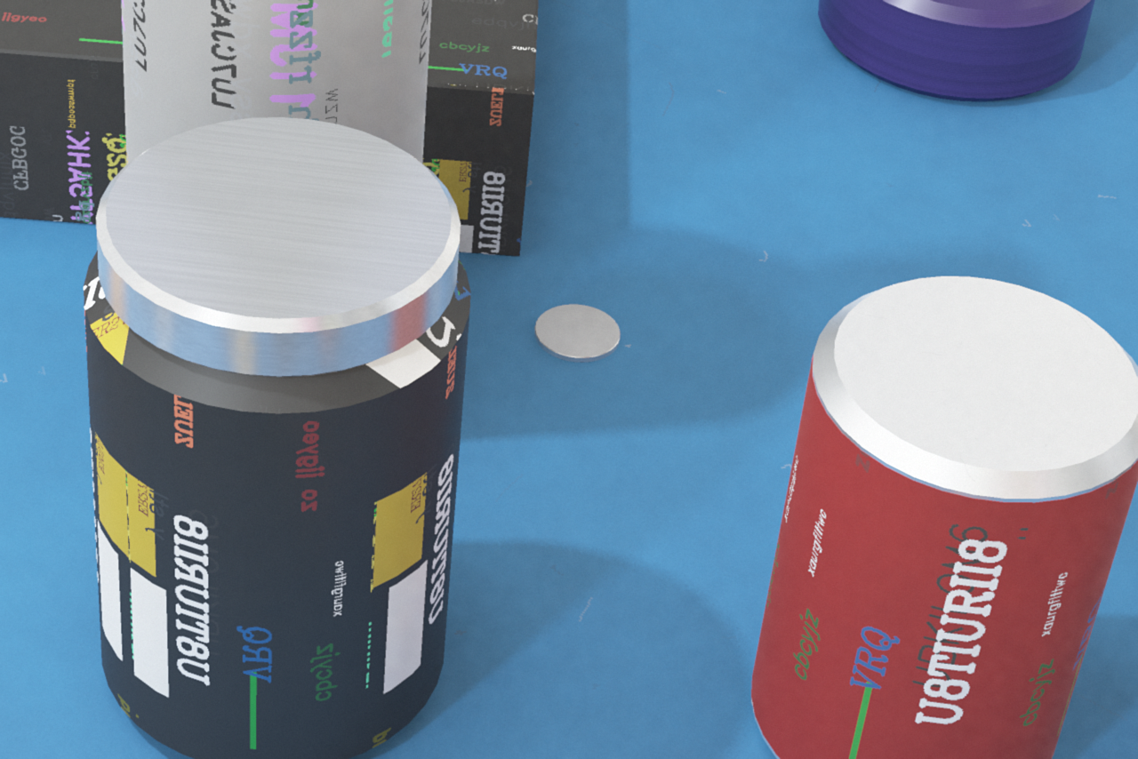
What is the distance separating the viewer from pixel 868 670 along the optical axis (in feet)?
1.790

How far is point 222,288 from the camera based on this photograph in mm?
494

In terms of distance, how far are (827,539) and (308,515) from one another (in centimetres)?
11.2

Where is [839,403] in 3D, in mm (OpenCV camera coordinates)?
(57, 5, 522)

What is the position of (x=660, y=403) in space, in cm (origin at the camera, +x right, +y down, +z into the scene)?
(2.5, 0.7, 68.7)

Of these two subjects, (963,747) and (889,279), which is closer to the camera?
(963,747)

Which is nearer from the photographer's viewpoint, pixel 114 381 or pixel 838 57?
pixel 114 381

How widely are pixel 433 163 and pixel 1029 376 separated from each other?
9.27 inches

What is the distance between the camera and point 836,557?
536mm

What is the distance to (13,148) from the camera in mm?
711

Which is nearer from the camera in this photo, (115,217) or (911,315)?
(115,217)

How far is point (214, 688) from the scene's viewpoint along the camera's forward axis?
54.9 centimetres

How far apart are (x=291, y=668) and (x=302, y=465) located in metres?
0.060

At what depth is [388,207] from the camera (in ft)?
1.707

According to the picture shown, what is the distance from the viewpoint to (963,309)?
548 mm

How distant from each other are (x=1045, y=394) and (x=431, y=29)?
0.259m

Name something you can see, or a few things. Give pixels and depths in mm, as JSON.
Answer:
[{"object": "jar", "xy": [275, 436], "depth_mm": 501}]

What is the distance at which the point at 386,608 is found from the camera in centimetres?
54.6
